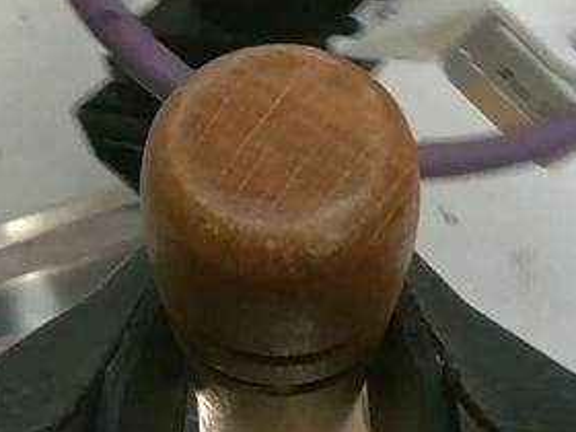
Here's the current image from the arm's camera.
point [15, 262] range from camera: 34.8 cm
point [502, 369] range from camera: 9.0 cm
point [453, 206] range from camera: 40.4 cm
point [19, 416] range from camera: 7.5 cm
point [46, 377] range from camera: 8.6 cm
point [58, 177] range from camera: 37.1 cm
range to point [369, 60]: 24.2 cm
